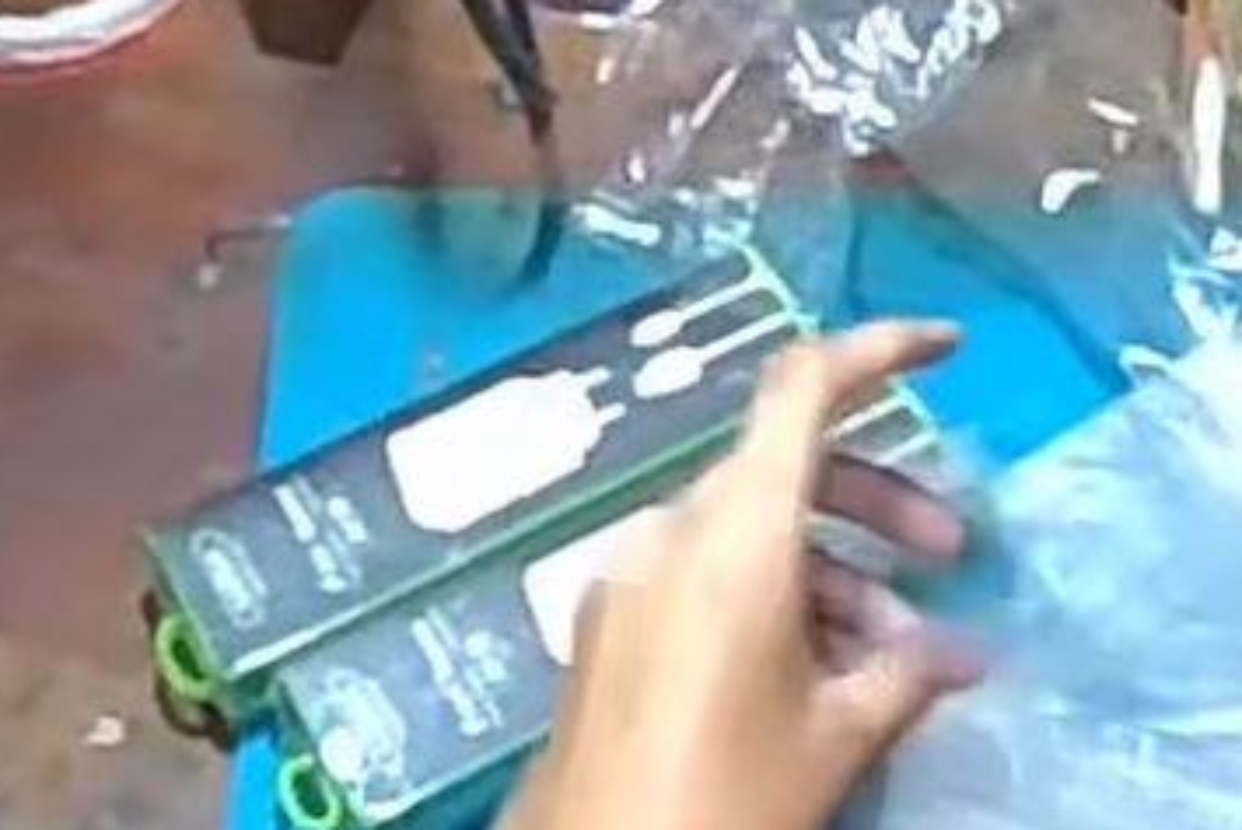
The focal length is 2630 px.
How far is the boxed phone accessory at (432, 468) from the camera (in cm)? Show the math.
Edges: (151, 656), (791, 305)
Actual size ≈ 16.8 cm
Apparent size = √((791 - 151)² + (656 - 305)²) = 730 px
Depth = focal length × actual size / apparent size = 2630 × 16.8 / 730 = 60.5 cm
